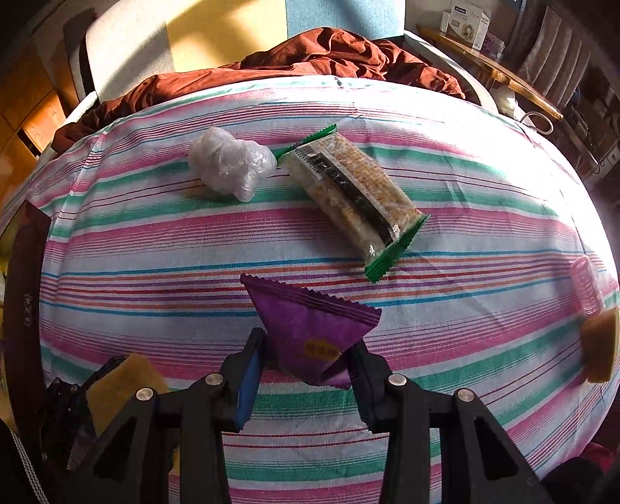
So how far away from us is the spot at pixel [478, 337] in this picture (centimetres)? Around 12.5 cm.
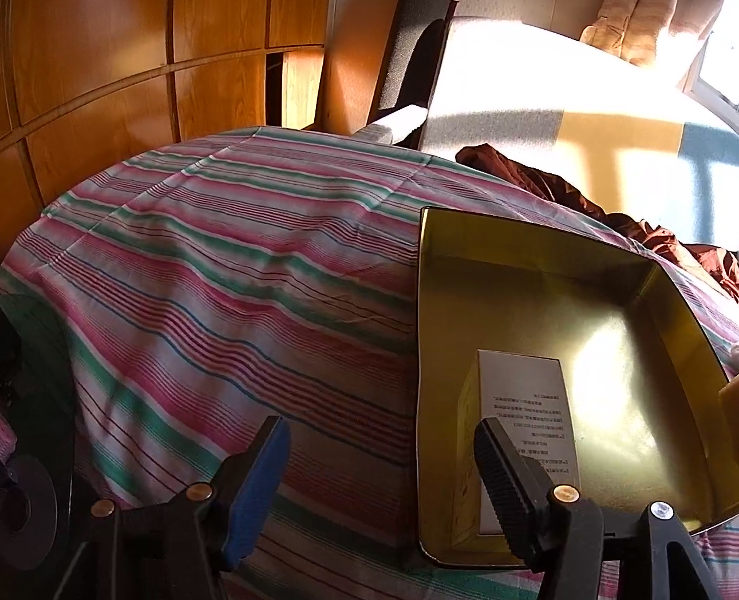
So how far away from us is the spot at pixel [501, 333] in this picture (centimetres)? Around 26.6 cm.
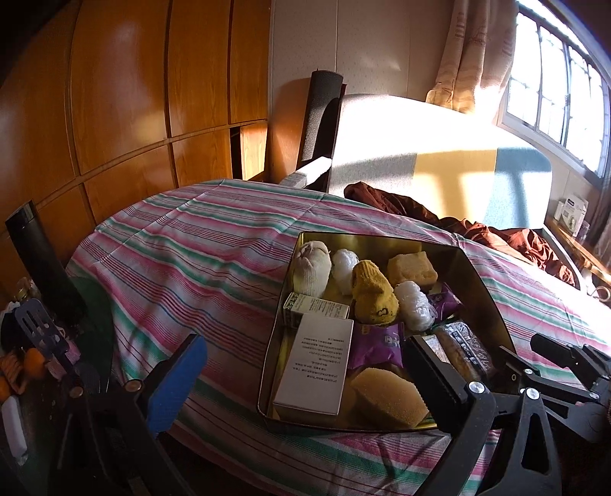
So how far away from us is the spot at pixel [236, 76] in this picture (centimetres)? Around 85.0 cm.
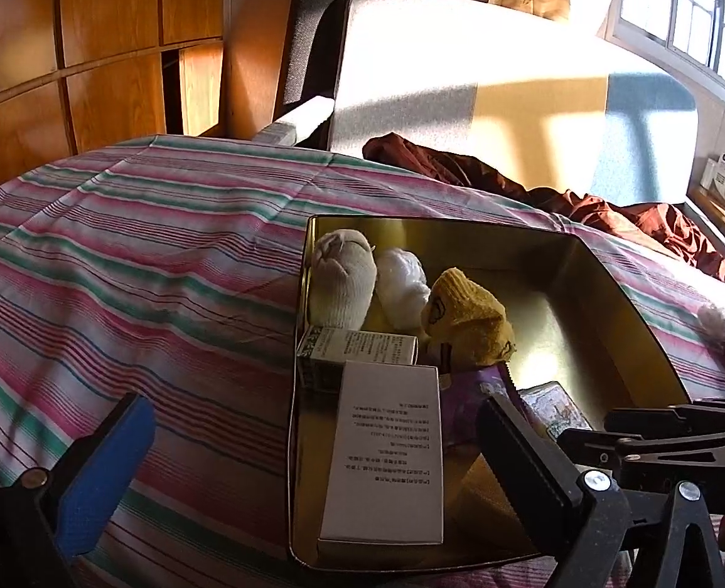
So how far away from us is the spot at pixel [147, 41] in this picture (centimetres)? Around 76.0 cm.
